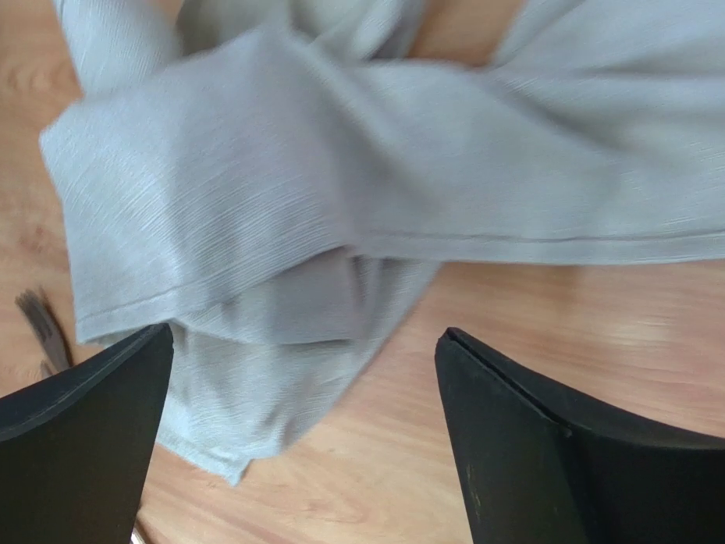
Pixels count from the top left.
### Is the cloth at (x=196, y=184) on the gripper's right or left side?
Left

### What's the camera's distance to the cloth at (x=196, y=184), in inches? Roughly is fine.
About 7in

